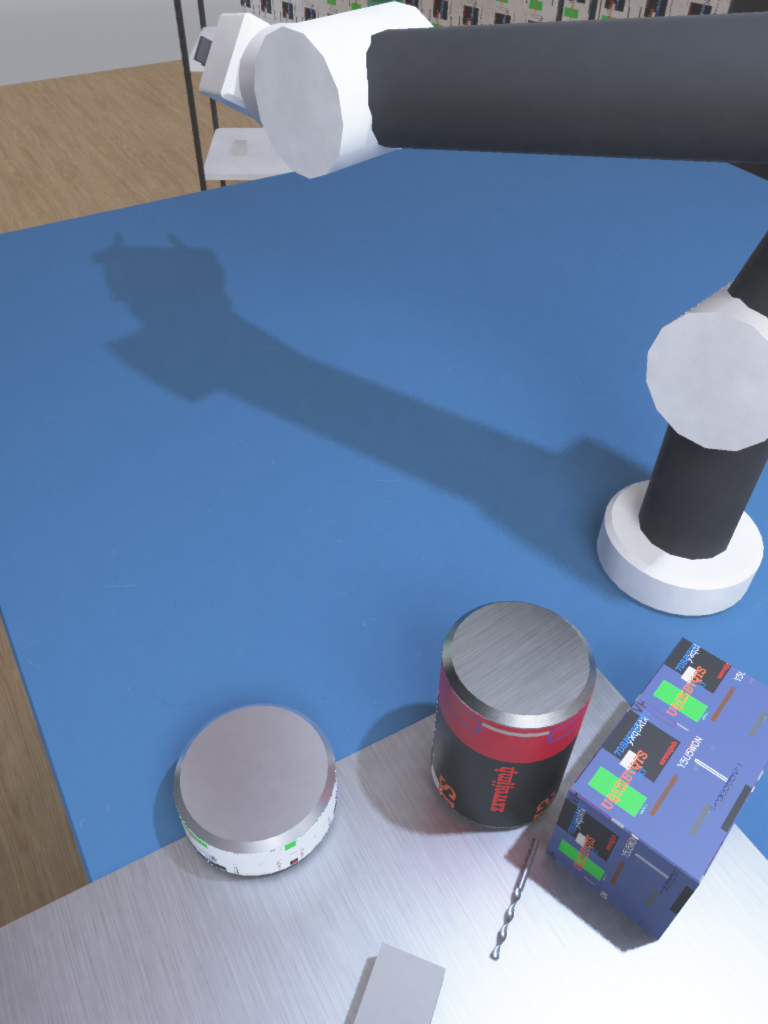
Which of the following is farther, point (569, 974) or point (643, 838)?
point (569, 974)

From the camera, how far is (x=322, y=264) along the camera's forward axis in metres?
0.895

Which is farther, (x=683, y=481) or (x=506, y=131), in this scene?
(x=683, y=481)

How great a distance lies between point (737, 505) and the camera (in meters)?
0.506

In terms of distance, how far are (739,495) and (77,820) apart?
0.430 m

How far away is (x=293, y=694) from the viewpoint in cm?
49.8

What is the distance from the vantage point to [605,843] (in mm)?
382

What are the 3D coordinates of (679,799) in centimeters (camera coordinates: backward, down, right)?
(-37.5, 13.4, 13.8)

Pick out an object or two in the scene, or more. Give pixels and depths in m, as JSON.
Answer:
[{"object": "can", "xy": [256, 788], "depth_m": 0.415}]

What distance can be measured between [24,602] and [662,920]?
431 millimetres

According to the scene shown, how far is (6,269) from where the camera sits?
34.49 inches

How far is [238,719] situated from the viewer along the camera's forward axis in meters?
0.444

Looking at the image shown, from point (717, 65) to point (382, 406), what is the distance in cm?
39.7

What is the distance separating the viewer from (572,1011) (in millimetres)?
376

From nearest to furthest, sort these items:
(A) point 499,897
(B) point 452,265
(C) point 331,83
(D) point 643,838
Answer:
(D) point 643,838 < (A) point 499,897 < (C) point 331,83 < (B) point 452,265

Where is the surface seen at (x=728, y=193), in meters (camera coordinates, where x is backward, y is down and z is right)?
(-1.049, -0.415, 0.448)

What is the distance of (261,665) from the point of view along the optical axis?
1.683 feet

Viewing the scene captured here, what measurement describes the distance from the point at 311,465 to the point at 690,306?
45.9cm
